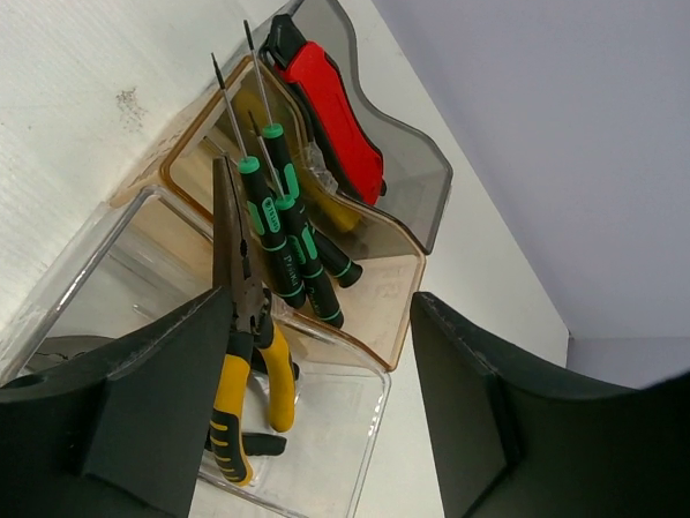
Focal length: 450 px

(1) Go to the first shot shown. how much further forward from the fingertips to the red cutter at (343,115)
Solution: 137 mm
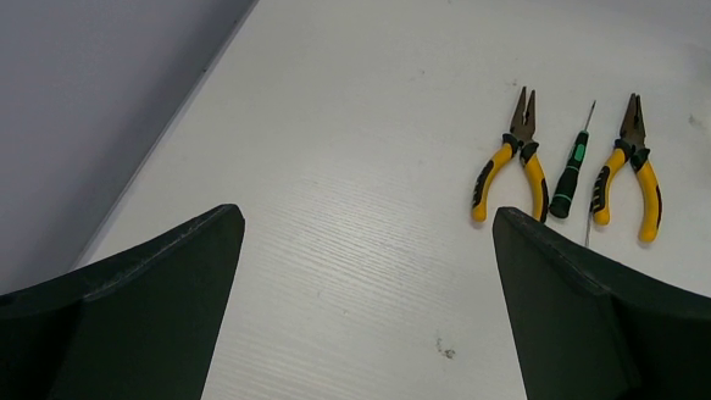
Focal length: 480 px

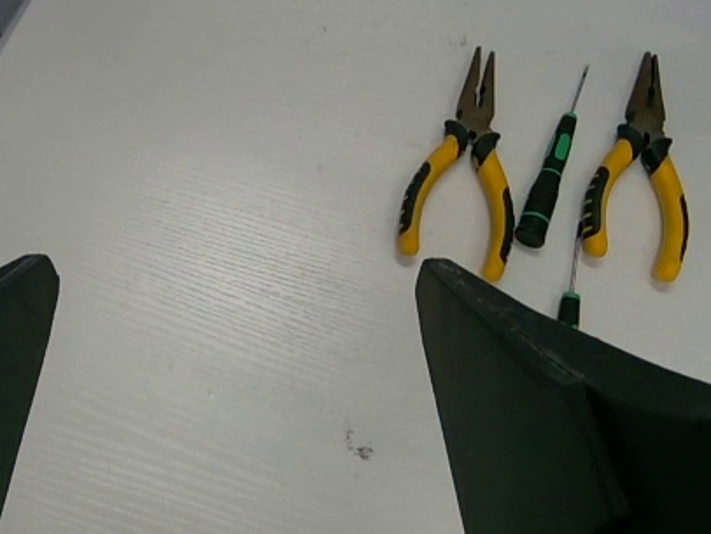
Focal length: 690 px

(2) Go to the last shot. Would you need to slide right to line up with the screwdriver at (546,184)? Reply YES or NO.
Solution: YES
